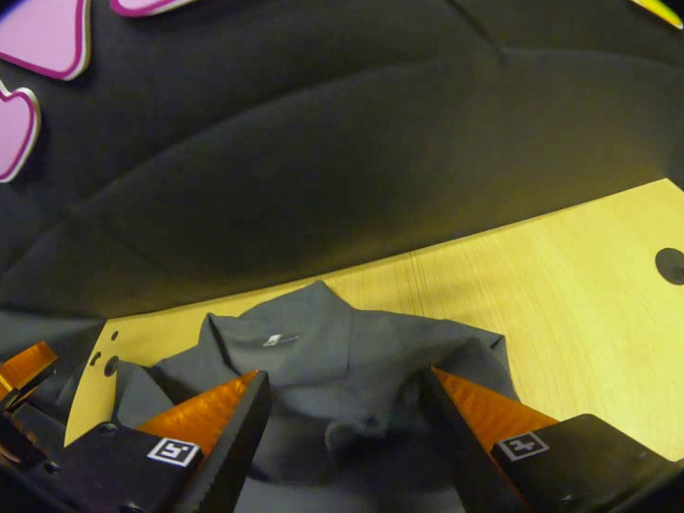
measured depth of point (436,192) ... 0.254 meters.
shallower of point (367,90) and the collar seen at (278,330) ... Point (367,90).
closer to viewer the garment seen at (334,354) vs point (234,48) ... Point (234,48).
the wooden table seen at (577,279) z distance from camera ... 0.239 meters.
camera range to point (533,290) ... 0.257 meters.
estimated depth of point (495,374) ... 0.192 meters.
